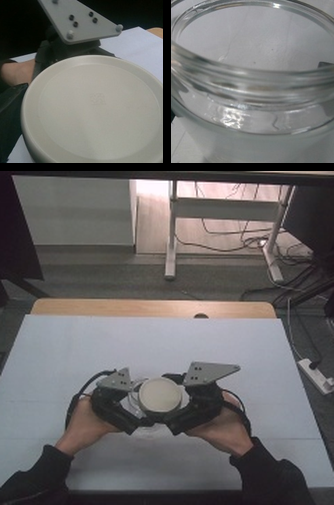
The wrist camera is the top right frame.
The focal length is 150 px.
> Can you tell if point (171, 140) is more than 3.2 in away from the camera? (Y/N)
Y.
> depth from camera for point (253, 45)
0.258 m.
